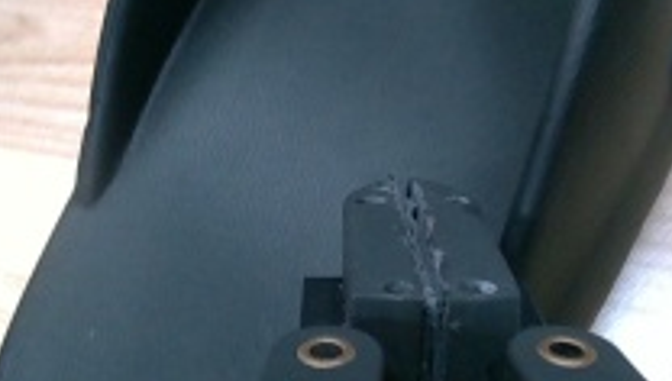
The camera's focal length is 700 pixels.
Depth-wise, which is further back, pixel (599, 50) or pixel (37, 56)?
Pixel (37, 56), I'd say.
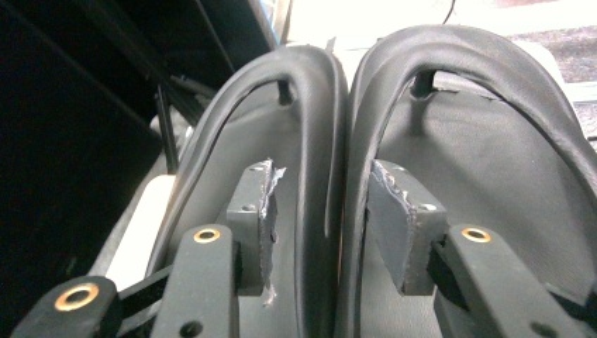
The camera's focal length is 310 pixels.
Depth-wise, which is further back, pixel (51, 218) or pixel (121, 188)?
Pixel (121, 188), I'd say.
